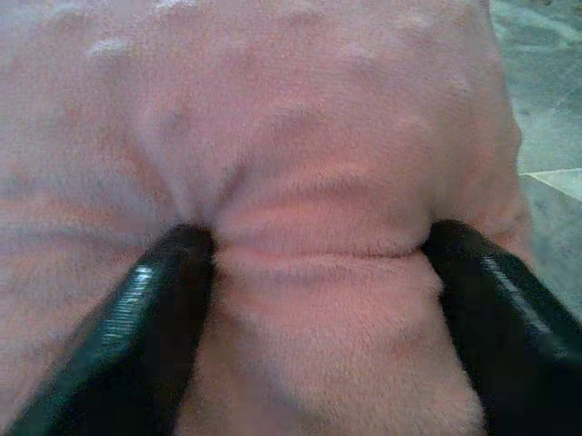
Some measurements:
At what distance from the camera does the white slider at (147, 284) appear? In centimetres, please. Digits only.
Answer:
not visible
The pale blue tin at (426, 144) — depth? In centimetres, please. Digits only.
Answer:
not visible
At which pixel can you see a pillow, and how far away, in centimetres?
Answer:
(309, 135), 7.9 centimetres
